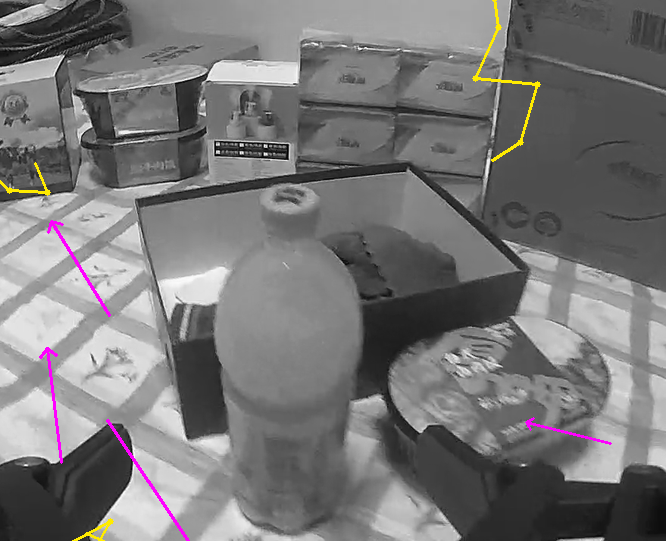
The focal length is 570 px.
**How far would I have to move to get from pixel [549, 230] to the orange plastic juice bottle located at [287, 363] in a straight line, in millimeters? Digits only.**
564

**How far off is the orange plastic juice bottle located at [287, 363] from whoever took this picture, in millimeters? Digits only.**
308

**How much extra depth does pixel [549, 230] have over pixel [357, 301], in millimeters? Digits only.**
419

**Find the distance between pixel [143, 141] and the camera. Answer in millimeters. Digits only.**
821

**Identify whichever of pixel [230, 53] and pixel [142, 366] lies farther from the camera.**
pixel [230, 53]

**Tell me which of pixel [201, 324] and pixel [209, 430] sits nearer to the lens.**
pixel [209, 430]

